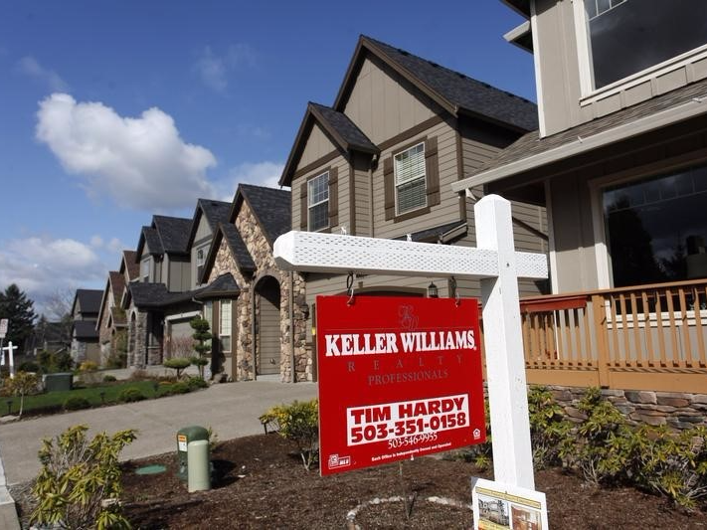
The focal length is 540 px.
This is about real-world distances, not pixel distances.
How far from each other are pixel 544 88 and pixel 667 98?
2.15 metres

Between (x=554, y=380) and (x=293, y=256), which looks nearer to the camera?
(x=293, y=256)

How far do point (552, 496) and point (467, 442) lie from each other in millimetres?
2423

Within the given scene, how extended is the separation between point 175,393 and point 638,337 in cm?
1239

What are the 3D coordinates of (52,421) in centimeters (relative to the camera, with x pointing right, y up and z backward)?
(-658, -341, -1170)

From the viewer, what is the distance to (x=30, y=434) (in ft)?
34.1

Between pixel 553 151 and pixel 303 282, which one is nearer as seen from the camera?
pixel 553 151

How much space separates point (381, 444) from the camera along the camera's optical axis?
101 inches

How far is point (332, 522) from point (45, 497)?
80.2 inches

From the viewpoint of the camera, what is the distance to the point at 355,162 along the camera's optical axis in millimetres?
13578

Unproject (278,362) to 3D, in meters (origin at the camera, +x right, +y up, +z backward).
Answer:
(-2.55, -3.34, -18.34)

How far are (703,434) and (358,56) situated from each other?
12188mm

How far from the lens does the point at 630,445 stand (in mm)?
4801

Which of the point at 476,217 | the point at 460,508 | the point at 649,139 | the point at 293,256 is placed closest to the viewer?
the point at 293,256

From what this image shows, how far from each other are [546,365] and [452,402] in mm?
4382

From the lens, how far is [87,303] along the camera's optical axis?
5328 centimetres

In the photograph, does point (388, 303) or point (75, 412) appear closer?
point (388, 303)

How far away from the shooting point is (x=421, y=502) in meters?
4.51

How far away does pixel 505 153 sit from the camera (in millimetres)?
8453

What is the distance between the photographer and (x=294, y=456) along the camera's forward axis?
705 cm

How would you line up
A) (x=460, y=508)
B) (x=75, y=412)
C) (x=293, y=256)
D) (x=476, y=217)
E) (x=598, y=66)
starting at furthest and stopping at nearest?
(x=75, y=412) > (x=598, y=66) > (x=460, y=508) > (x=476, y=217) > (x=293, y=256)

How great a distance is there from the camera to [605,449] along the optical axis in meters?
5.04

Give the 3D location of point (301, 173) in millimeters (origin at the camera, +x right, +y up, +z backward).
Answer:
(-1521, 2692, -15766)
